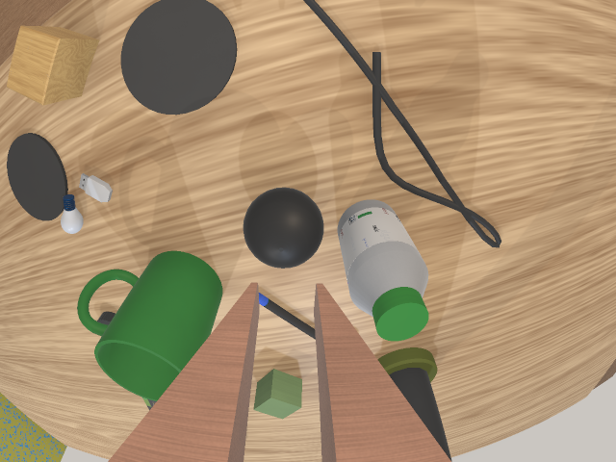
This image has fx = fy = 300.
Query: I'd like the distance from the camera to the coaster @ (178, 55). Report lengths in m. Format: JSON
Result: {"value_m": 0.170}
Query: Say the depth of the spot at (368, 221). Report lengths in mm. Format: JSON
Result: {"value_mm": 203}
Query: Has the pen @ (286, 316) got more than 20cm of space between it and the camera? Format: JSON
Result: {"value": true}
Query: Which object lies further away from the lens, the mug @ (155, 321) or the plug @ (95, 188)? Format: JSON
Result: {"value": "plug"}
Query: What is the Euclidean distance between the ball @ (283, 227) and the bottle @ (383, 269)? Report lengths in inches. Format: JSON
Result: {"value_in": 2.5}
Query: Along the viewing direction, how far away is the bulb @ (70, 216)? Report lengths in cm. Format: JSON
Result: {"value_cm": 21.2}
